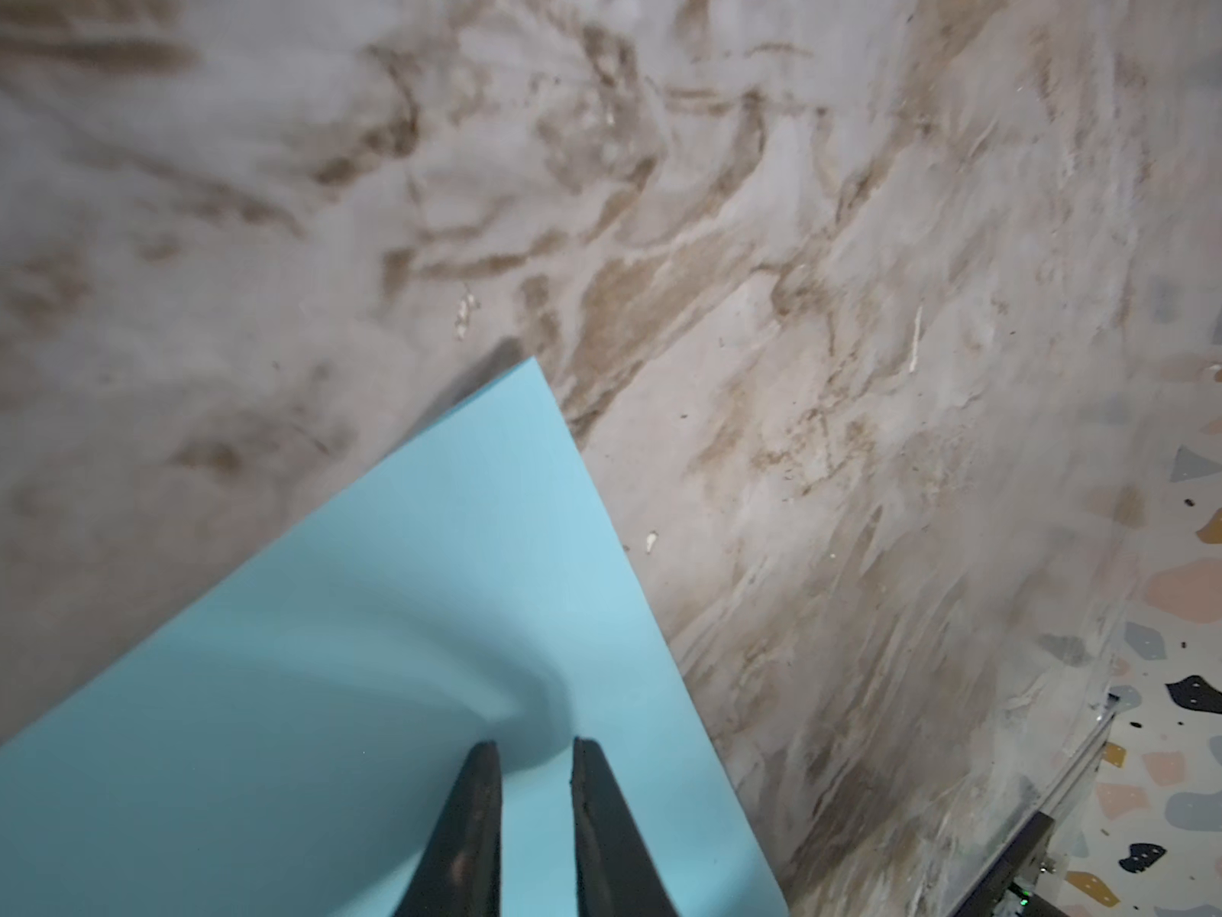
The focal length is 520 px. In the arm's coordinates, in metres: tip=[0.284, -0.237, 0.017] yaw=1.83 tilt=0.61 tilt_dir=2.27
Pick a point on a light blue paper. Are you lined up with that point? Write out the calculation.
Light blue paper: pixel (236, 778)
Spot straight below the gripper: (515, 758)
Error right in the picture ≈ -0.045 m
Error up in the picture ≈ 0.015 m, ignoring height (the point only appears below the landing spot because of the viewpoint)
Picture right, in the arm's axes = (cos(yaw), sin(yaw)) = (cos(1.83), sin(1.83)) = (-0.256, 0.967)
Picture up, in the arm's axes = (-sin(yaw), cos(yaw)) = (-0.967, -0.256)
Move = error right * picture right + error up * picture up = -0.045 * (-0.256, 0.967) + 0.015 * (-0.967, -0.256) = (-0.003, -0.047) m
Target = tip + move = (0.284, -0.237) + (-0.003, -0.047) = (0.281, -0.284) m
Length of the move = sqrt((-0.003)^2 + (-0.047)^2) = 0.047 m
Lined up (within 0.02 m)? 0.047 >= 0.02, so no
